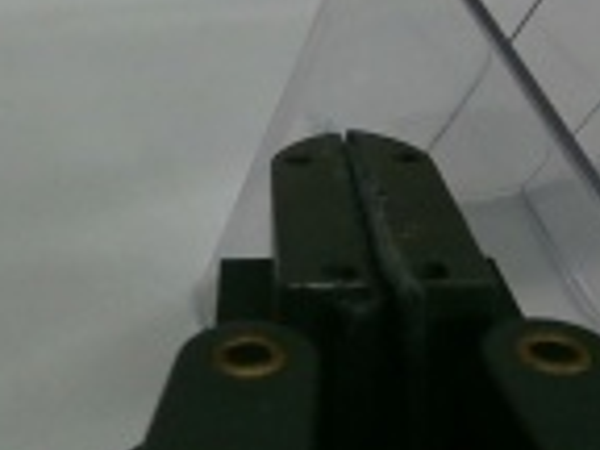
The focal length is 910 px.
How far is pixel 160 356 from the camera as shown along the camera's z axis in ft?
0.548

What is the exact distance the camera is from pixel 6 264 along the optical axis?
166 millimetres

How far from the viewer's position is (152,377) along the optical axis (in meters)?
0.164

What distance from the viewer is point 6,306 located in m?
0.162

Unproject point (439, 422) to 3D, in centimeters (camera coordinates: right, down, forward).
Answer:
(1.1, 1.5, 7.3)

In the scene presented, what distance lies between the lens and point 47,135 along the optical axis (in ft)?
0.600

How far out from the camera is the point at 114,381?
0.531 ft

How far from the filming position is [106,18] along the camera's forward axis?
0.669 feet

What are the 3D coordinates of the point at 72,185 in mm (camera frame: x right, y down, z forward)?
(-46, -8, 179)

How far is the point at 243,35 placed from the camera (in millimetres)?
215

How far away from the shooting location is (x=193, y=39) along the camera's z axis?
209 mm

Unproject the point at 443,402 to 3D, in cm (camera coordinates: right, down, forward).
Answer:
(1.1, 1.4, 7.3)
